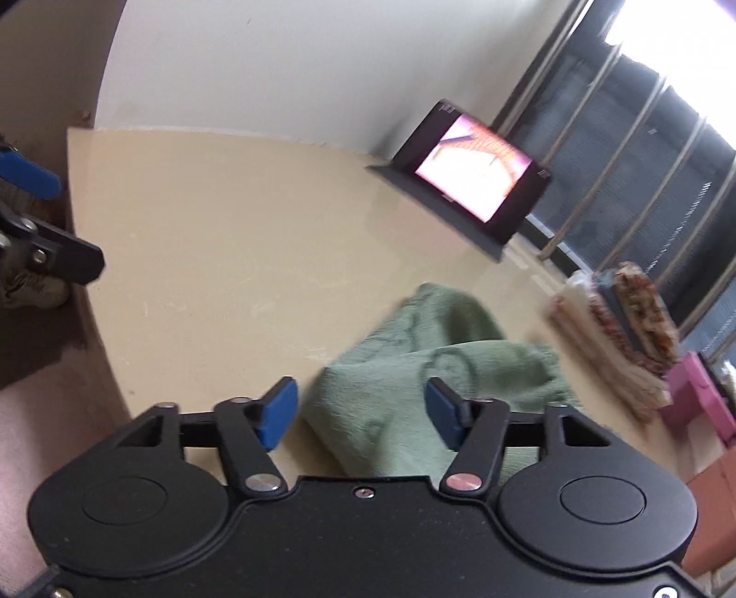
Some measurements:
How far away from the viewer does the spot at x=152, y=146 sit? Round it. It's 30 cm away.
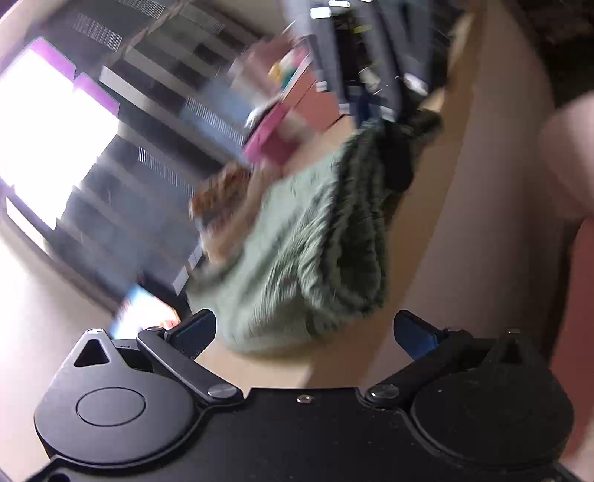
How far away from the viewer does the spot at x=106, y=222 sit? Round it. It's 79 cm away.
